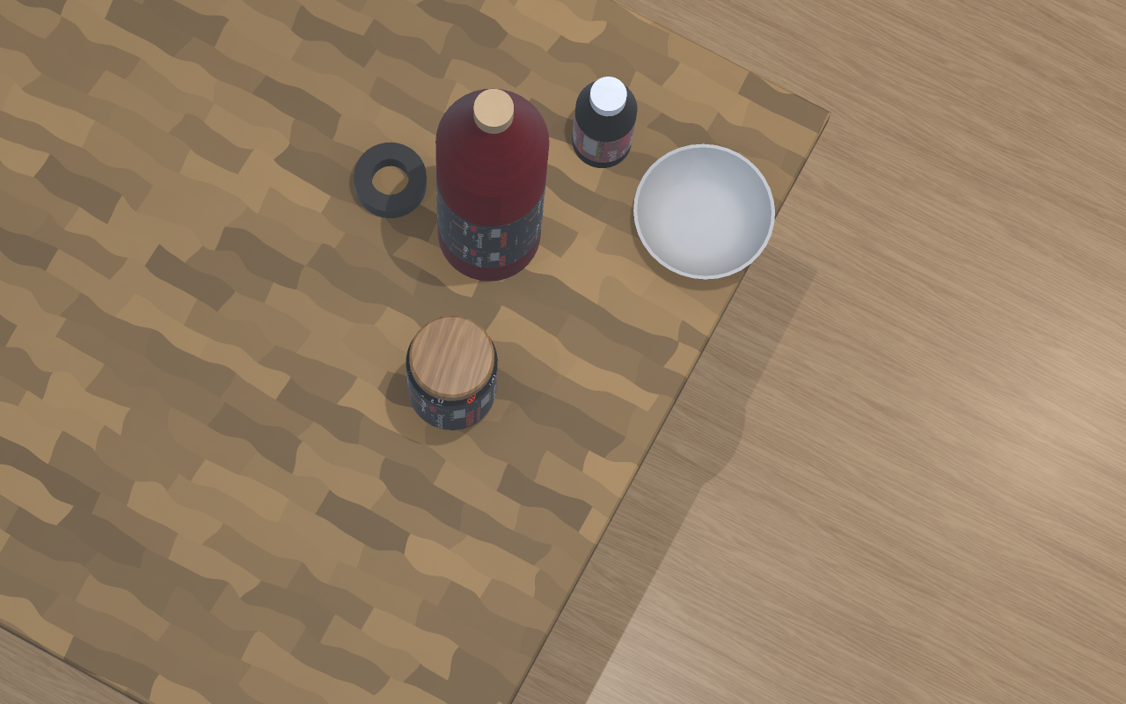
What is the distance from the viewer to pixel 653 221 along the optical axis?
246.1 centimetres

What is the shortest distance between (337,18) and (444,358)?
0.36 meters

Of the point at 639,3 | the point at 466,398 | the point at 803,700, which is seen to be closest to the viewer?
the point at 466,398

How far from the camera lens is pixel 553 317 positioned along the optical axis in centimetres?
244.8

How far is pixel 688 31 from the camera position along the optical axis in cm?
332.8

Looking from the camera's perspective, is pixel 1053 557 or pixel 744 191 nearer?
pixel 744 191

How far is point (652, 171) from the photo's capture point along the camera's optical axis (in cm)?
245.2

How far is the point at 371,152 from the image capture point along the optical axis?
2.46 metres

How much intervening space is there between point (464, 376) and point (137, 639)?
0.35 metres

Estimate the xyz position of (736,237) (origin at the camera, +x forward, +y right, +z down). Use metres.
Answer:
(2.467, 0.148, -0.098)

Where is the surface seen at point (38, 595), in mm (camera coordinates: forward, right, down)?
(2372, -429, 199)

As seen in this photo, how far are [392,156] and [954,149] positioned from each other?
1.03m

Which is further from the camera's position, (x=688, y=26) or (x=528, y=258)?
(x=688, y=26)

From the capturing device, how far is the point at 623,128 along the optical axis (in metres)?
2.40

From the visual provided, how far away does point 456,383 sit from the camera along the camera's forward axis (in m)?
2.32

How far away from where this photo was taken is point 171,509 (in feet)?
7.86

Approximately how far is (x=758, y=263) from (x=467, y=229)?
97.9 cm

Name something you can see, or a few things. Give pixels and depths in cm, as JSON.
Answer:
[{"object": "bottle", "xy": [603, 122], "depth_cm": 239.5}]
